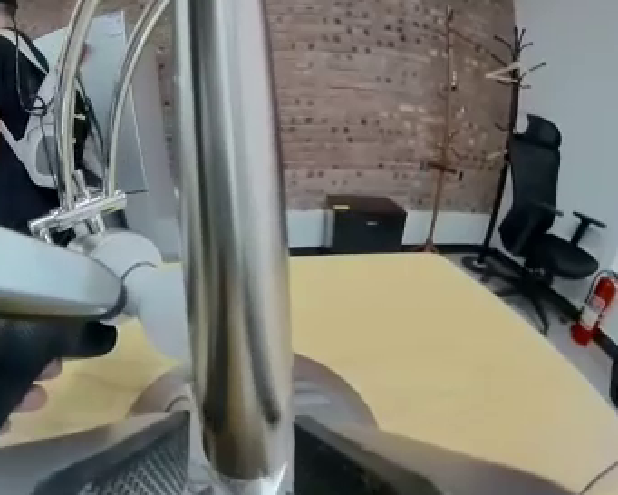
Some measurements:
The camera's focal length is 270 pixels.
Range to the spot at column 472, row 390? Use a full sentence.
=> The spot at column 472, row 390 is at a depth of 222 millimetres.
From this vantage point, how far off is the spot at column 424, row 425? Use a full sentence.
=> Seen from the camera, the spot at column 424, row 425 lies at a depth of 187 millimetres.
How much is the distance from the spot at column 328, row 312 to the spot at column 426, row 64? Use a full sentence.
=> The real-world distance between the spot at column 328, row 312 and the spot at column 426, row 64 is approximately 2196 millimetres.
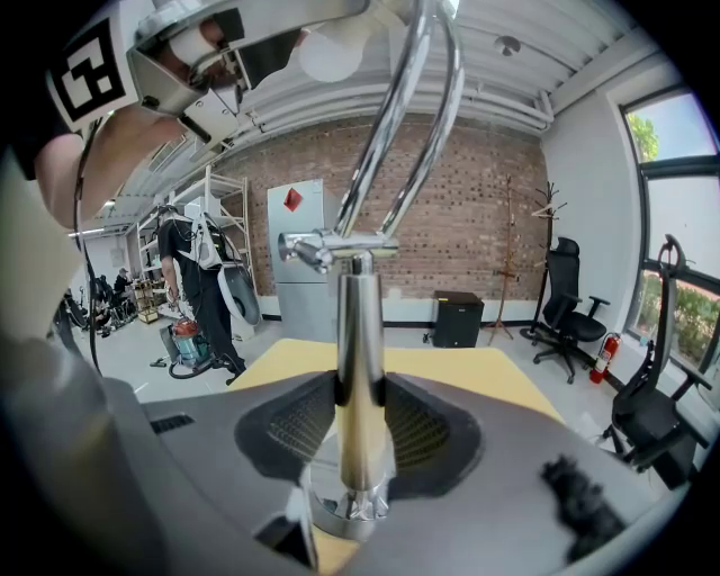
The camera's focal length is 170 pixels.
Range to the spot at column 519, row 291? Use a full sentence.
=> The spot at column 519, row 291 is at a depth of 1727 millimetres.
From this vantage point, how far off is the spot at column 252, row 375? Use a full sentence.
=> Seen from the camera, the spot at column 252, row 375 lies at a depth of 317 millimetres.
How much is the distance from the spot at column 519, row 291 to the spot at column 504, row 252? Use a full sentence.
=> The real-world distance between the spot at column 519, row 291 and the spot at column 504, row 252 is approximately 573 millimetres.
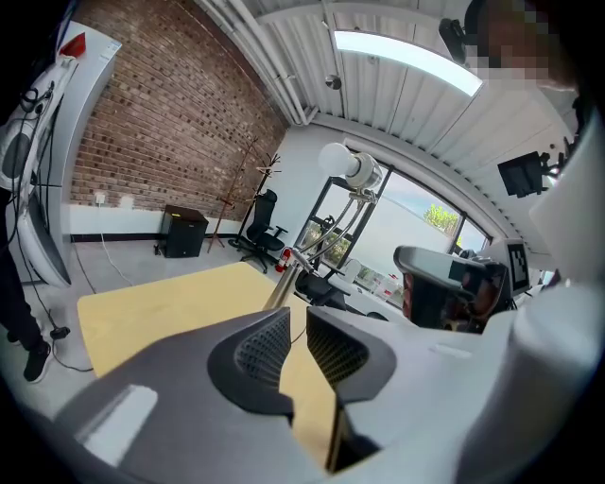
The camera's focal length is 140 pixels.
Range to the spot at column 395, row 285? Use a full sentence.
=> The spot at column 395, row 285 is at a depth of 2163 millimetres.
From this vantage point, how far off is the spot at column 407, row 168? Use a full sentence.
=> Seen from the camera, the spot at column 407, row 168 lies at a depth of 1990 millimetres.
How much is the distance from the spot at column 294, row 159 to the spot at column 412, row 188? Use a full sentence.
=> The real-world distance between the spot at column 294, row 159 and the spot at column 412, row 188 is approximately 2284 millimetres.
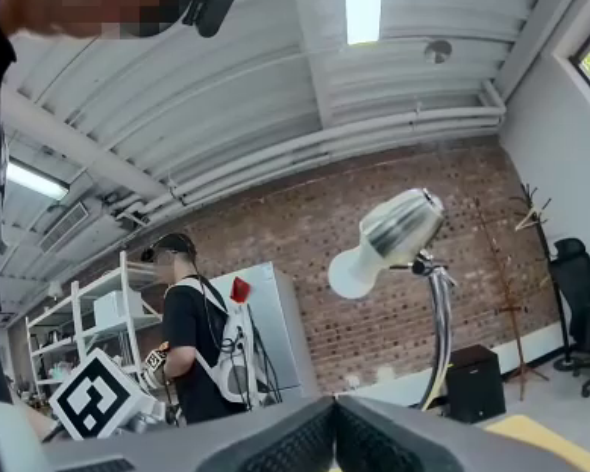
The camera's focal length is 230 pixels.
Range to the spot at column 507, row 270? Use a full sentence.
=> The spot at column 507, row 270 is at a depth of 1624 millimetres.
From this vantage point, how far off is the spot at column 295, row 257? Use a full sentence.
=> Seen from the camera, the spot at column 295, row 257 lies at a depth of 2212 millimetres.
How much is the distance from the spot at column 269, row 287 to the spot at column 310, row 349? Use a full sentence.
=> The real-world distance between the spot at column 269, row 287 and the spot at column 310, row 349 is approximately 836 millimetres.
